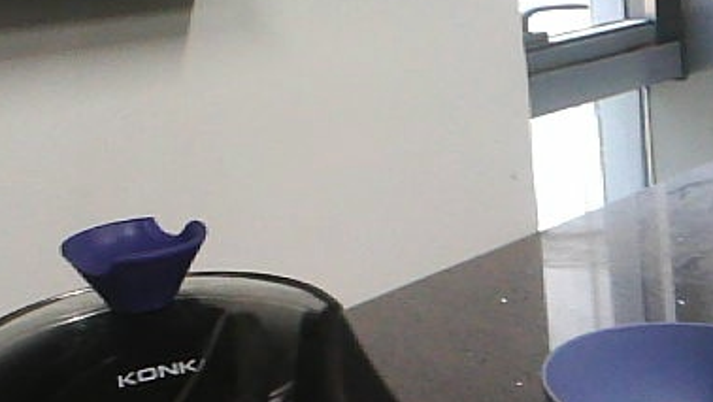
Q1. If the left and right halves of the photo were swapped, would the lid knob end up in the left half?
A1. no

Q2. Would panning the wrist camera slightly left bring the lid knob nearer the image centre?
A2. yes

